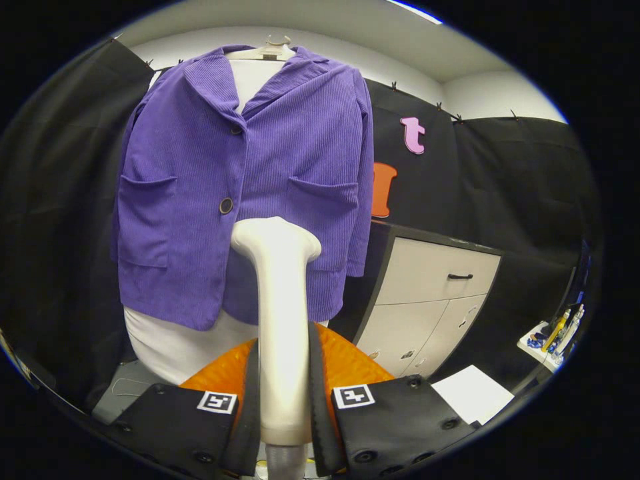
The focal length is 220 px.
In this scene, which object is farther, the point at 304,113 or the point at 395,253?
the point at 395,253

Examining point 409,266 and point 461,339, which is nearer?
point 409,266

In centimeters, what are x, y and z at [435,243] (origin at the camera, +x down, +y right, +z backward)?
(0.5, 25.4, -43.0)

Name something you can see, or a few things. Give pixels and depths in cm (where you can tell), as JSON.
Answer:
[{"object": "purple corduroy jacket", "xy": [242, 180], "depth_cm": 25.7}, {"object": "white dress form", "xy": [175, 347], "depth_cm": 27.5}, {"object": "cabinet", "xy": [429, 301], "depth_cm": 47.7}, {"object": "hanger", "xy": [269, 50]}, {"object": "garment steamer", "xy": [279, 320], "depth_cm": 11.7}]

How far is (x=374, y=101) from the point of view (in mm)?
1013

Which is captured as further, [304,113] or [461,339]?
[461,339]

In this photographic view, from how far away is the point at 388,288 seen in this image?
0.41m

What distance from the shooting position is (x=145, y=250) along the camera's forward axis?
0.776 ft

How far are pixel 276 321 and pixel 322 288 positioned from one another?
0.19 metres

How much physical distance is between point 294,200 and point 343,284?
15.9 centimetres

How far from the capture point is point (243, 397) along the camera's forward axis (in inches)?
2.37

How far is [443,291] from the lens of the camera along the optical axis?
1.603ft

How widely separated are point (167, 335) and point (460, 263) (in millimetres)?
675

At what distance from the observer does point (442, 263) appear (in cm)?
45.6

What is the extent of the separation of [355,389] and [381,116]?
1357mm

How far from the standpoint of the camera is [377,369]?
0.275ft

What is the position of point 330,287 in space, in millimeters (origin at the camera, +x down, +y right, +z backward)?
(78, 16, -310)

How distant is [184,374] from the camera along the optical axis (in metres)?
0.28
